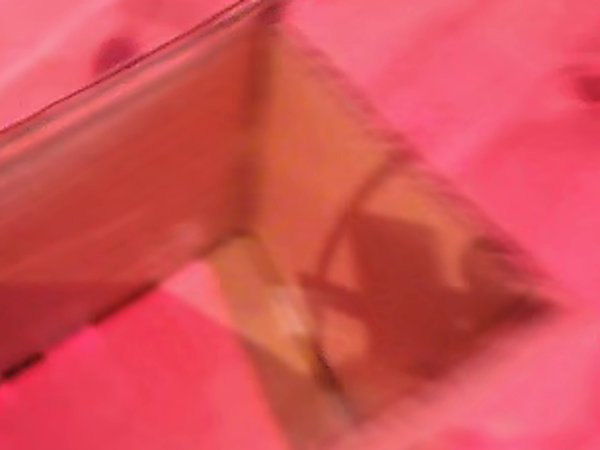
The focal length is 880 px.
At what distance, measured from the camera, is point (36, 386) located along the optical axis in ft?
1.154

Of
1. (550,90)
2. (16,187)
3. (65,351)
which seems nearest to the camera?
(16,187)

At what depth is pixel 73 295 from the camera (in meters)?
0.342

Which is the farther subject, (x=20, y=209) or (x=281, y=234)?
(x=281, y=234)

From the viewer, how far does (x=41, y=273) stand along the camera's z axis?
31.8cm

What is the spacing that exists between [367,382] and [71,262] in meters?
0.126

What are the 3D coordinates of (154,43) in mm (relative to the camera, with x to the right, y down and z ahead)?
(-73, -91, 452)

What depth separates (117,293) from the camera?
363 millimetres

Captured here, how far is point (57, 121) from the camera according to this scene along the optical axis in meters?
0.269

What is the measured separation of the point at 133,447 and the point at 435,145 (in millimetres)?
204

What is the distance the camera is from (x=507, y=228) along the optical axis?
415 mm

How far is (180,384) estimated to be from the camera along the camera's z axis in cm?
35.8

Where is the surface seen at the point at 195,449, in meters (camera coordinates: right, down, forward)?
(-0.042, 0.090, 0.346)

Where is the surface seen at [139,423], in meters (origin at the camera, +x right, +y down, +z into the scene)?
(-0.065, 0.081, 0.348)

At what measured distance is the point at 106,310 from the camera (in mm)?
368

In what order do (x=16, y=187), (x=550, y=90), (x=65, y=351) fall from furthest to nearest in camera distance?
(x=550, y=90) > (x=65, y=351) > (x=16, y=187)

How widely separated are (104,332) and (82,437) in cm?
4.7

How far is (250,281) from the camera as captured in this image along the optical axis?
0.384 meters

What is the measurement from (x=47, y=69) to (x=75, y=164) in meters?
0.171

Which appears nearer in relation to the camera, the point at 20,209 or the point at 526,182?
the point at 20,209

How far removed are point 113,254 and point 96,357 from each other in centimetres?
5.1

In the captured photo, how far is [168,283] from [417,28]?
193 mm

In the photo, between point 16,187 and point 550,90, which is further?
point 550,90
